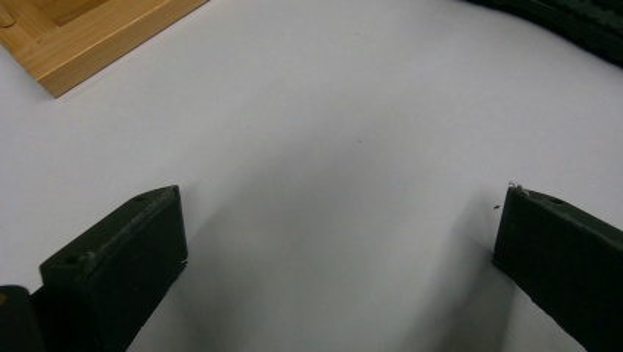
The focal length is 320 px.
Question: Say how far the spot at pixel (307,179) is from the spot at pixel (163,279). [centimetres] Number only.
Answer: 5.6

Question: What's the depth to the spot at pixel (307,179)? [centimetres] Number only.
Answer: 11.4

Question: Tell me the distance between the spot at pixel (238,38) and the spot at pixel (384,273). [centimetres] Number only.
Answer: 11.6

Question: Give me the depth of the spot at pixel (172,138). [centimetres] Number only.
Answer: 12.1

